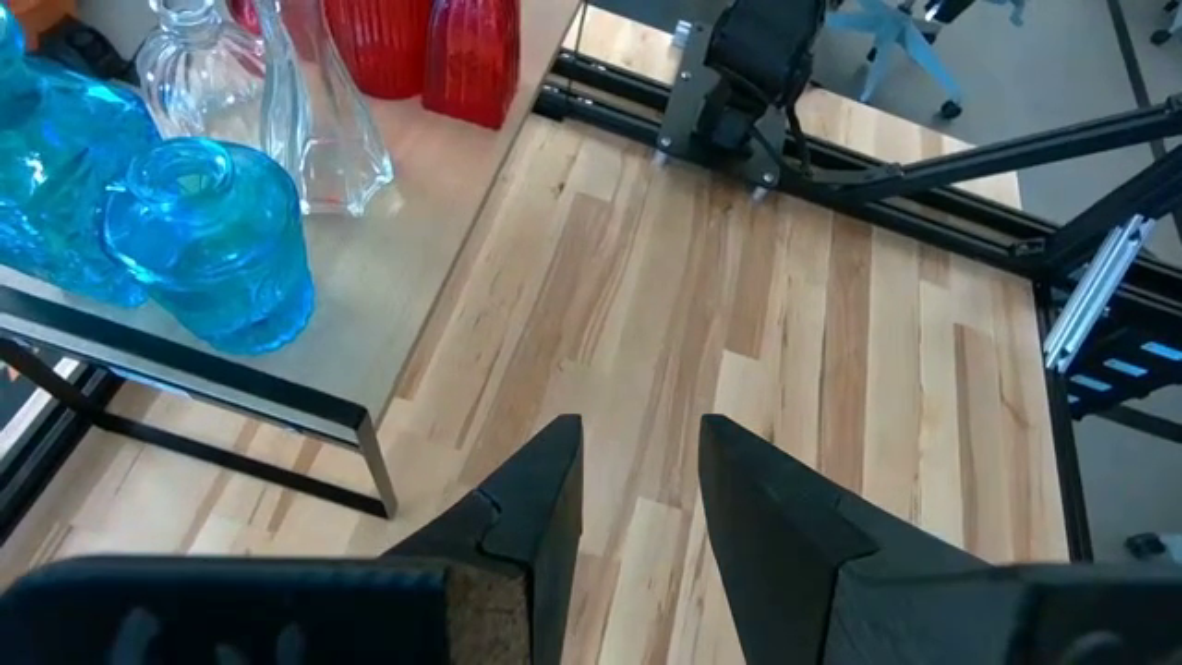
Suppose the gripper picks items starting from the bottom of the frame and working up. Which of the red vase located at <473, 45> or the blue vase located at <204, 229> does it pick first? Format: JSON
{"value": "the blue vase"}
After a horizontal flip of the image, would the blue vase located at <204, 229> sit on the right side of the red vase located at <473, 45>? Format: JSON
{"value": "yes"}
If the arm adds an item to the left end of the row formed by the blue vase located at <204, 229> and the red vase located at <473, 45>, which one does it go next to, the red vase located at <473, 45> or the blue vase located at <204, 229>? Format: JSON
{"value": "the blue vase"}
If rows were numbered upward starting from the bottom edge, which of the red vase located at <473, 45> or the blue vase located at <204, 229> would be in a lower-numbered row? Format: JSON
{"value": "the blue vase"}
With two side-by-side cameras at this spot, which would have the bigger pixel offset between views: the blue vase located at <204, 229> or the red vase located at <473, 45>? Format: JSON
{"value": "the blue vase"}
